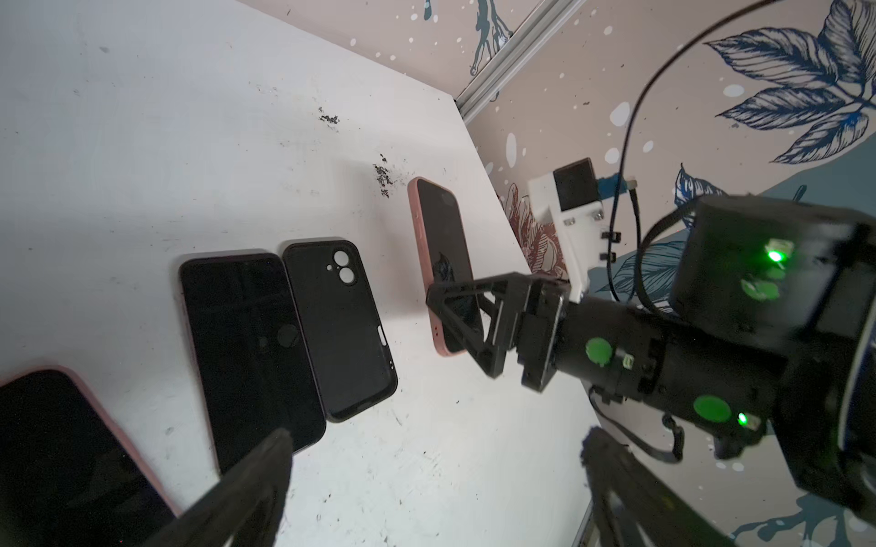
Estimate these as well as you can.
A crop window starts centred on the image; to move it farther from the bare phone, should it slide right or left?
right
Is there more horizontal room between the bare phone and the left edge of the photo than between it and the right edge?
no
